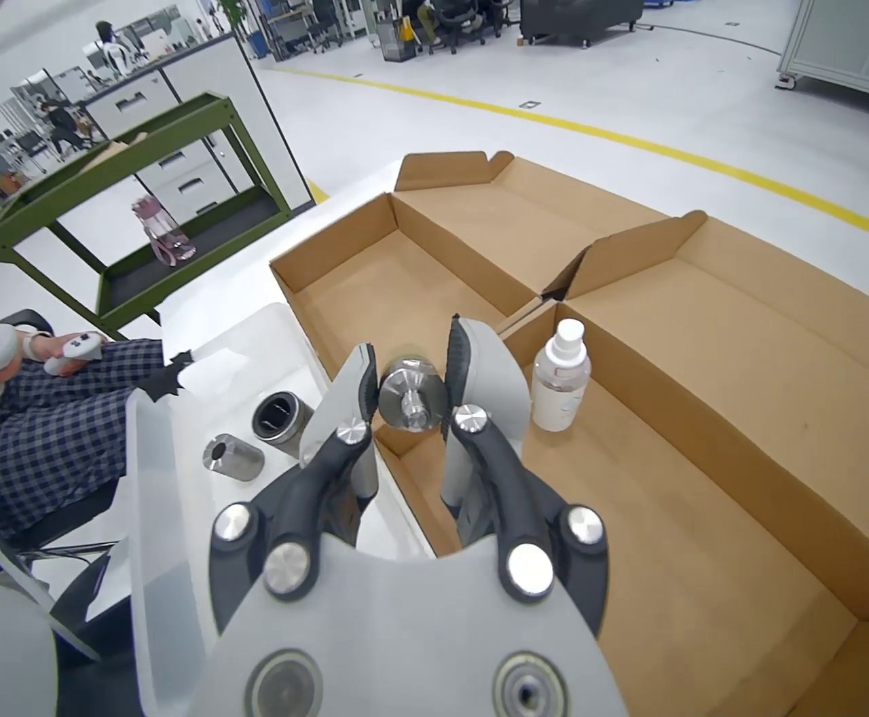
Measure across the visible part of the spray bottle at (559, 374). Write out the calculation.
True size ≈ 3.9 cm
Opposite edges: (533, 372), (590, 378)
Apparent size = sqrt((590 - 533)^2 + (378 - 372)^2) = 57 px
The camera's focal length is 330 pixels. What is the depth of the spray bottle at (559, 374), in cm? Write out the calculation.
Depth = focal length * true size / apparent size = 330 * 3.9 / 57 = 22.6 cm
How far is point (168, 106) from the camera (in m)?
1.380
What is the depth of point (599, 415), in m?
0.297
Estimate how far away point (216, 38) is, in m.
1.370
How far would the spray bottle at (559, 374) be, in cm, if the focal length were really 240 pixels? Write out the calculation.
Depth = focal length * true size / apparent size = 240 * 3.9 / 57 = 16.4 cm
